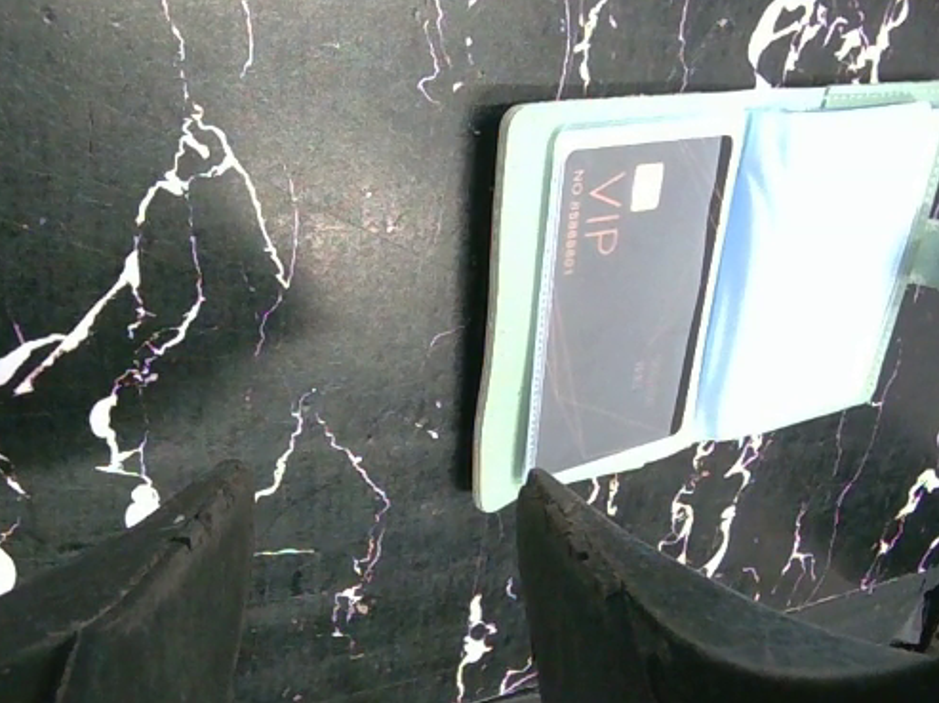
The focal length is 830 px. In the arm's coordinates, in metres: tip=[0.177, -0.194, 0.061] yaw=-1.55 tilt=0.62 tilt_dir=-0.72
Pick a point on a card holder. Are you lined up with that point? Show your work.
Card holder: at (831, 239)
Where the gripper would land, going straight down: (294, 377)
Error right in the image ≈ 0.154 m
Error up in the image ≈ 0.018 m
Image right, in the arm's axes = (cos(yaw), sin(yaw)) = (cos(-1.55), sin(-1.55)) = (0.021, -1.000)
Image up, in the arm's axes = (-sin(yaw), cos(yaw)) = (1.000, 0.021)
Move = error right × image right + error up × image up = 0.154 × (0.021, -1.000) + 0.018 × (1.000, 0.021) = (0.021, -0.154) m
New position = tip + move = (0.177, -0.194) + (0.021, -0.154) = (0.198, -0.348) m
Distance to move = √(0.021² + (-0.154)²) = 0.155 m
Lined up (within 0.02 m)? 0.155 ≥ 0.02, so no
